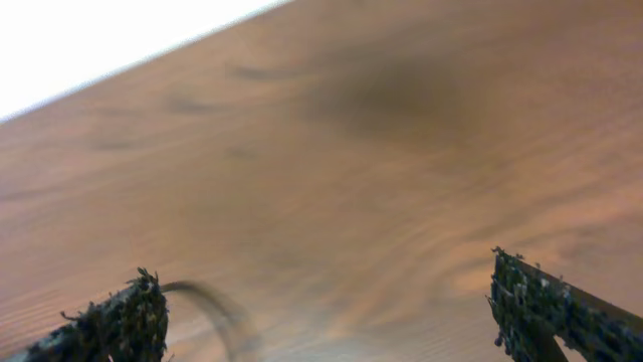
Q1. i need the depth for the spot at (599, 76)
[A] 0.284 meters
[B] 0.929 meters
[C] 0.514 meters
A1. A

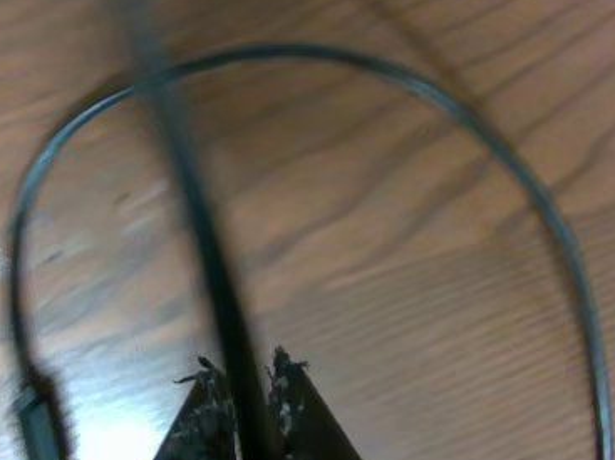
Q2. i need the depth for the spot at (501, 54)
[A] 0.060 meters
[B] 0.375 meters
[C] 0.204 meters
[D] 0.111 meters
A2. C

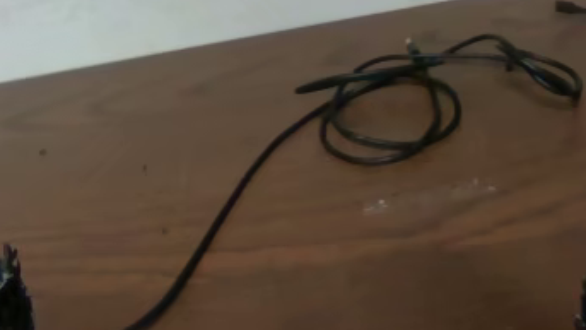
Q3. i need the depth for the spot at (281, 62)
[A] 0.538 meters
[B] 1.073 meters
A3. A

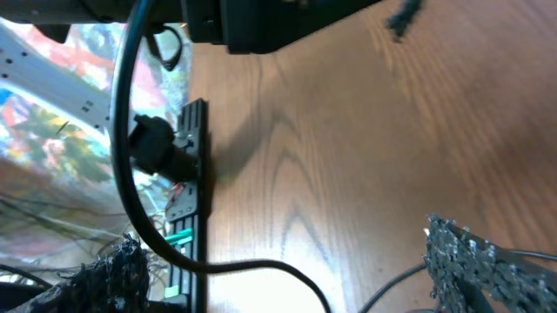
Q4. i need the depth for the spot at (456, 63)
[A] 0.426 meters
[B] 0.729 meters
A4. A

